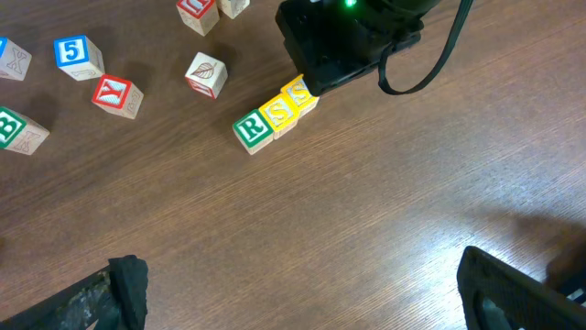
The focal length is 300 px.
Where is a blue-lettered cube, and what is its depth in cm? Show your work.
Position in the image: (15, 56)
Endpoints: (16, 45), (16, 79)
Span in pixels = 79 − 45 = 34 px
True span ≈ 3.3 cm
Depth = focal length × true span / span in pixels = 300 × 3.3 / 34 = 29.1 cm
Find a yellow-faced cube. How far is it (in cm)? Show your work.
Position in the image: (279, 111)
Endpoints: (270, 100), (290, 128)
Span in pixels = √((290 − 270)² + (128 − 100)²) = 34 px
True span ≈ 3.5 cm
Depth = focal length × true span / span in pixels = 300 × 3.5 / 34 = 30.9 cm
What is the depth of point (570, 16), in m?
0.38
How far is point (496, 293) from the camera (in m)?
0.07
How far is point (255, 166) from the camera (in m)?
0.32
